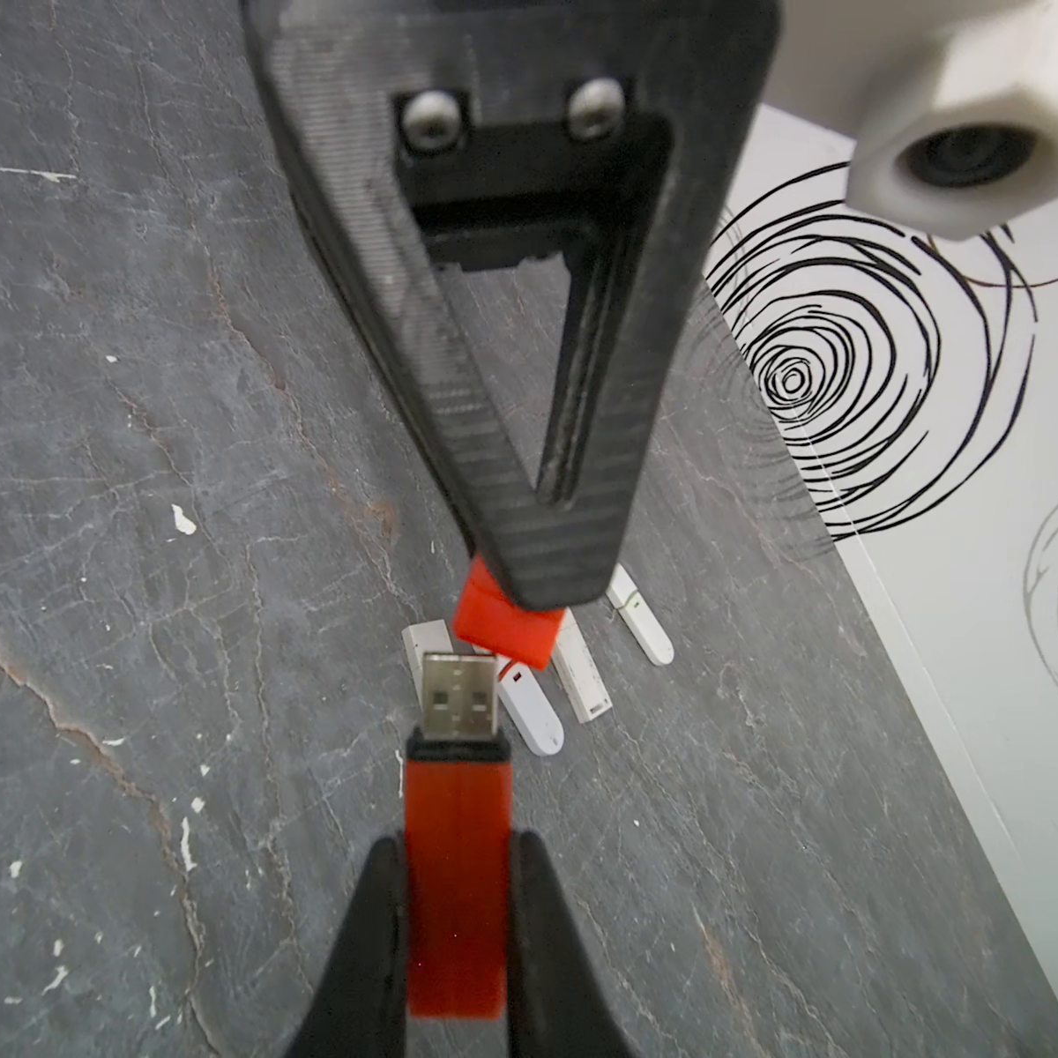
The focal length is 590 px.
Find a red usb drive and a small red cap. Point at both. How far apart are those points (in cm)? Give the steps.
Red usb drive: pixel (456, 747), depth ≈ 9.2 cm
Small red cap: pixel (497, 626), depth ≈ 9.6 cm
Difference in the image plane ≈ 1.8 cm
Depth difference = 9.6 - 9.2 = 0.4 cm
Straight-line distance = sqrt(difference in the image plane^2 + depth difference^2) = sqrt(1.8^2 + 0.4^2) = 1.8 cm
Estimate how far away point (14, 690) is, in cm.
16.8
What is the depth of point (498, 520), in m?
0.088
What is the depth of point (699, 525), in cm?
40.1
